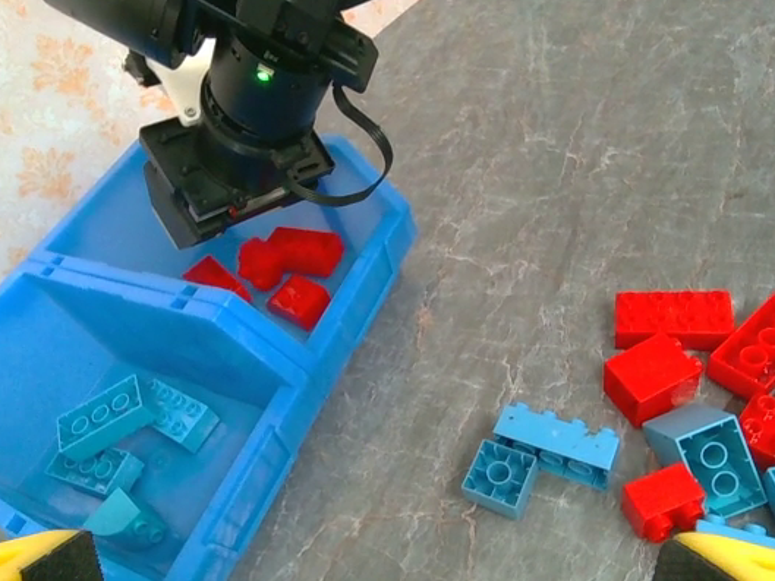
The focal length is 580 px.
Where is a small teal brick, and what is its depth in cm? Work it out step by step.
Pixel: (117, 413)
Opposite edges: (59, 447), (142, 398)
Size in pixels = √((142 - 59)² + (447 - 398)²) = 96 px
Actual size ≈ 6.2 cm
Distance from the camera = focal length × actual size / size in pixels = 580 × 6.2 / 96 = 37.5 cm
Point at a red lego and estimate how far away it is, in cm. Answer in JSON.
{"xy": [772, 343], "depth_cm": 32.5}
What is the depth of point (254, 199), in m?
0.345
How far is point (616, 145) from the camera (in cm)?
47.2
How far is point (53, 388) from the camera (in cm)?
45.1
